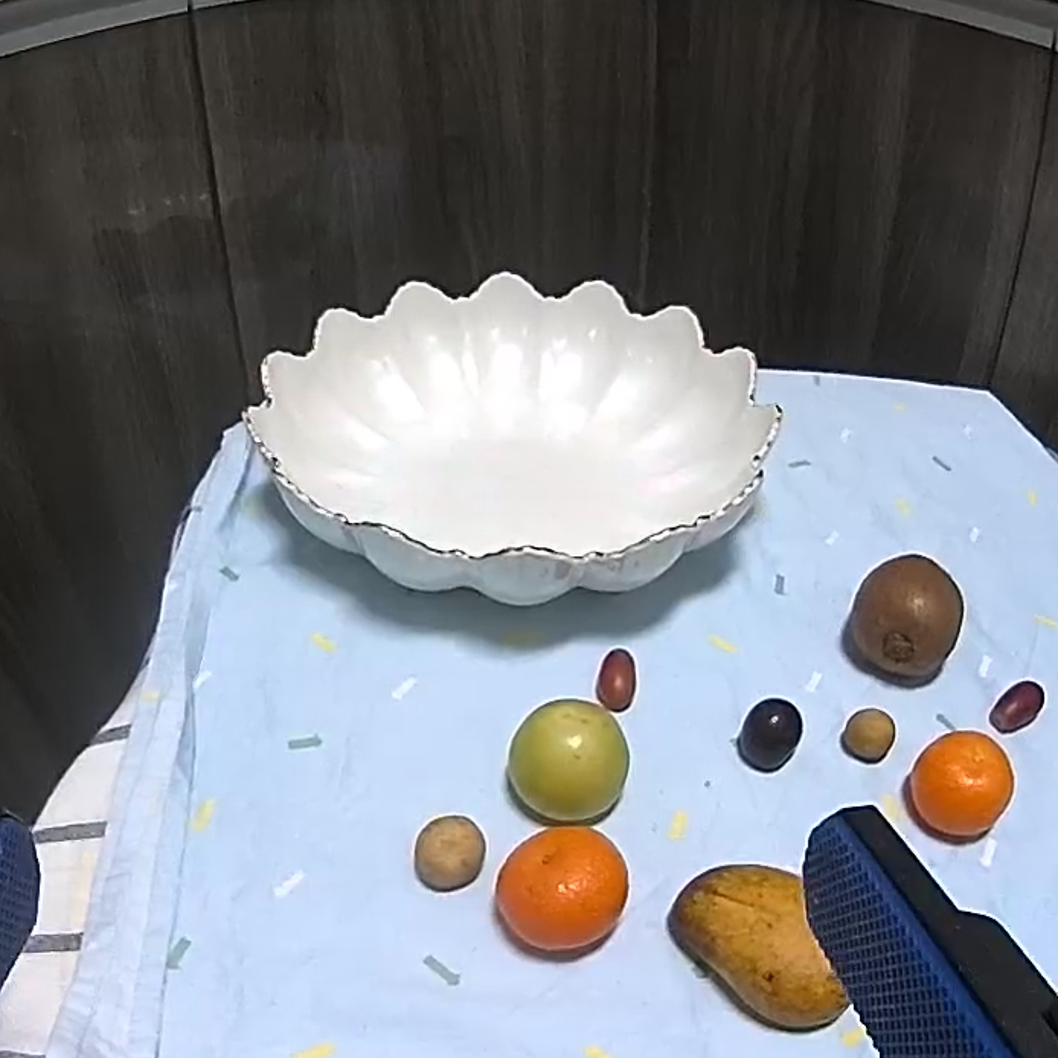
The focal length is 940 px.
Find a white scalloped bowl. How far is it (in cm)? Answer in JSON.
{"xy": [511, 442], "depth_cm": 56.4}
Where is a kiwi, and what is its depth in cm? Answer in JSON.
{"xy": [909, 607], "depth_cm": 38.5}
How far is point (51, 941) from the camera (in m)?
0.322
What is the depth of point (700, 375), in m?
0.535
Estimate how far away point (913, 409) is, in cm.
58.2
